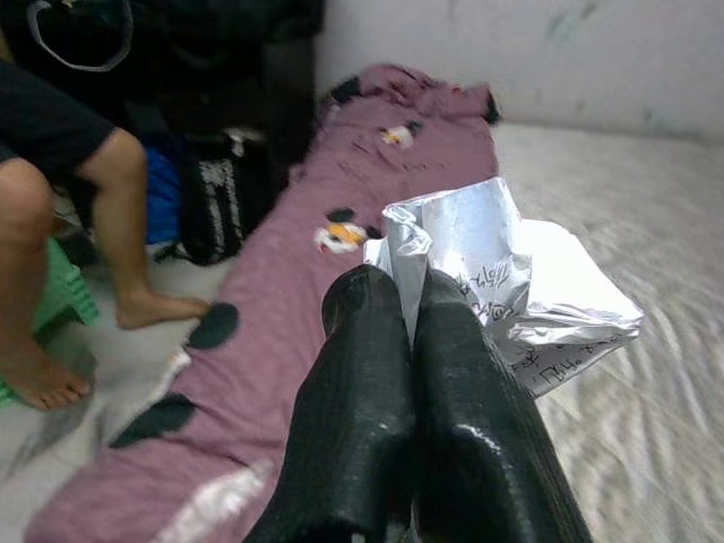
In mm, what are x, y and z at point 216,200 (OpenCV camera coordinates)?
(-392, -183, 1244)

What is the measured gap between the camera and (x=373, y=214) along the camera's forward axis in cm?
83.1

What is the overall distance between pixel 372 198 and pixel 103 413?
698 millimetres

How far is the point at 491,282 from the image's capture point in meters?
0.111

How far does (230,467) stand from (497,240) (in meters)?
0.375

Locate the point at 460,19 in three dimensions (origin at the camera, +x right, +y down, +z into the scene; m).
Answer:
(0.263, -0.660, 1.217)

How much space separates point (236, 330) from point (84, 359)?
0.657 metres

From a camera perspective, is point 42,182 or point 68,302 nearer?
point 42,182

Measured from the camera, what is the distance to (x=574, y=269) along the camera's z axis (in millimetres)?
116

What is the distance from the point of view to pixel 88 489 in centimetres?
41.7

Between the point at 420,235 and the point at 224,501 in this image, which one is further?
the point at 224,501

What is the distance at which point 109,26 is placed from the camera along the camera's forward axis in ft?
3.313

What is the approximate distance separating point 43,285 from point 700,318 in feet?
3.507

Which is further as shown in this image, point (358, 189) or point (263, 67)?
point (263, 67)

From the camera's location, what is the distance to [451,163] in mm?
999

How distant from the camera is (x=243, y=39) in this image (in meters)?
0.962

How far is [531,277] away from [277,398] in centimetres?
43.7

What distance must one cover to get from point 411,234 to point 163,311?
1.139m

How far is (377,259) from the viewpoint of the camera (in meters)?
0.097

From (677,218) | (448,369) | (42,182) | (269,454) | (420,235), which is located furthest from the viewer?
(677,218)

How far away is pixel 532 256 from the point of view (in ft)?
0.372

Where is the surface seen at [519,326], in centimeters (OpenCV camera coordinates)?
(3.8, 1.4, 11.0)

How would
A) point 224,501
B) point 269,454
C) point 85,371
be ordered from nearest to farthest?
point 224,501 → point 269,454 → point 85,371
